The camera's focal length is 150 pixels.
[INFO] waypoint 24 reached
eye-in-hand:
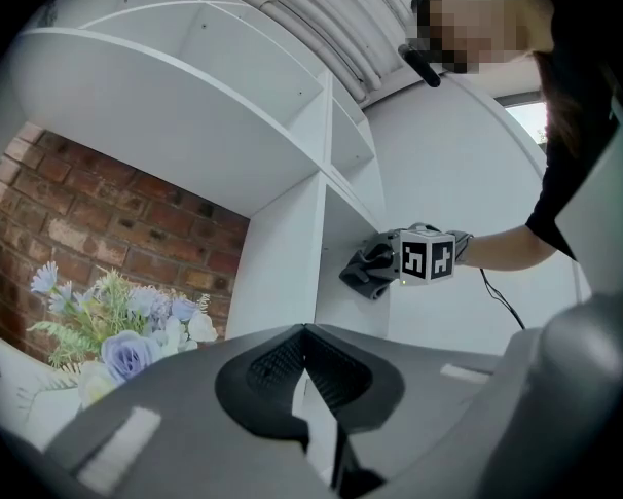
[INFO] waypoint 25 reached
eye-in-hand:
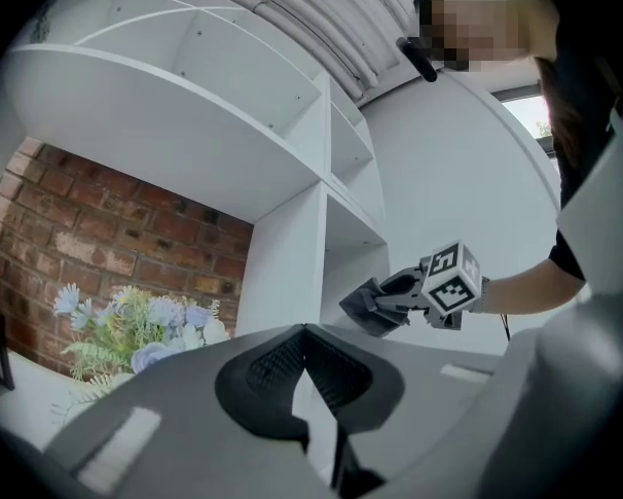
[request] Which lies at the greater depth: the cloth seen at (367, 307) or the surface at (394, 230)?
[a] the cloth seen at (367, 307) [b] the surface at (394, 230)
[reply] b
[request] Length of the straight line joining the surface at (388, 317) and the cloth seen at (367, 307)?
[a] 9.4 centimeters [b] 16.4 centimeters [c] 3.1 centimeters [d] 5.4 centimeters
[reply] d
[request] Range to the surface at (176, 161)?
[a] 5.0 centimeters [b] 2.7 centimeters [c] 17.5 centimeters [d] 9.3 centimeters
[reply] c
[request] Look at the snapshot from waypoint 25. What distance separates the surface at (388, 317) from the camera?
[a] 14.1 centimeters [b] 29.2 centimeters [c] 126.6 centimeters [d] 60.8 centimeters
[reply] b
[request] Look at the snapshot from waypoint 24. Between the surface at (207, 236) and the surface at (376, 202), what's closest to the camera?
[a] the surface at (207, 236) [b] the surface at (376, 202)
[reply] a
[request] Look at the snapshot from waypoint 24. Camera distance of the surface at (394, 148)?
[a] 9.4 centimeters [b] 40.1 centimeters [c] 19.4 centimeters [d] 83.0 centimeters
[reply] d
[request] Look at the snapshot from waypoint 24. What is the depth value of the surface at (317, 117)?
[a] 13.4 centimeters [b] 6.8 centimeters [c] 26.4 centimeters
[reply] c
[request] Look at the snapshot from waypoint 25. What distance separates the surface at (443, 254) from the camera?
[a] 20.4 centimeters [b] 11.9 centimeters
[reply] a
